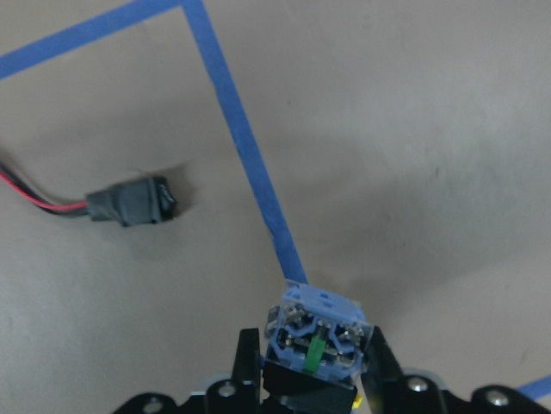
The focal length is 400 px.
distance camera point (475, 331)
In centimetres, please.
I'd say 20.3 cm.
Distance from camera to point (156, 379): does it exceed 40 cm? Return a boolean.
False
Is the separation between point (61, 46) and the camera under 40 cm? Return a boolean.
True
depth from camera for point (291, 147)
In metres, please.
0.194 m from the camera.
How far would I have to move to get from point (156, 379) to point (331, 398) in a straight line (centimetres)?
I'd say 10.5 cm.
